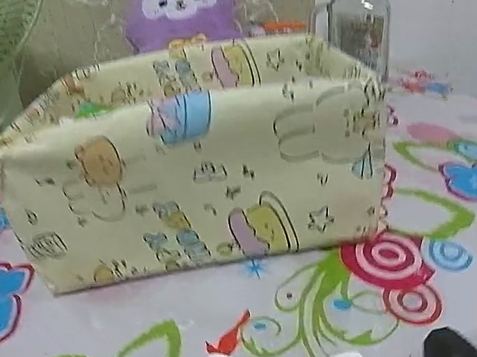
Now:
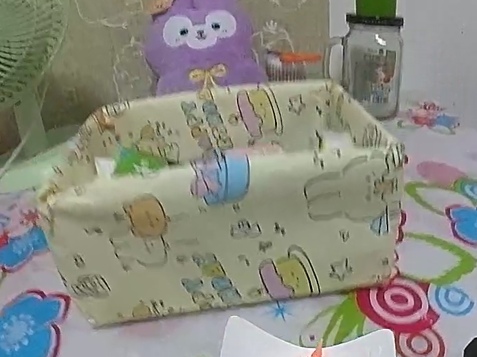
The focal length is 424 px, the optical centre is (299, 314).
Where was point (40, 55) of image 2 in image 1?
[15, 30]
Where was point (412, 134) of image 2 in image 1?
[403, 99]
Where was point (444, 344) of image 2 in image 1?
[441, 300]
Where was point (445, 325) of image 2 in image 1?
[441, 281]
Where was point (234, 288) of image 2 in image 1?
[201, 243]
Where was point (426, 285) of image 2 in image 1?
[419, 239]
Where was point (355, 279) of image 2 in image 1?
[337, 231]
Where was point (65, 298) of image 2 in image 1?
[29, 269]
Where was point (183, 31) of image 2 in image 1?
[162, 2]
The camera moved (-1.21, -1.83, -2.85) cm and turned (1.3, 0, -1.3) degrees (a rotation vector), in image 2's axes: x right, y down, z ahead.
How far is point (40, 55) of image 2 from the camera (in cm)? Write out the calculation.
Match in image 1: (15, 30)
Lens distortion: too large to triangulate
Depth: about 31.3 cm
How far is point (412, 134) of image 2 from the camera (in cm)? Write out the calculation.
Match in image 1: (403, 99)
Lens distortion: too large to triangulate
Depth: about 47.5 cm
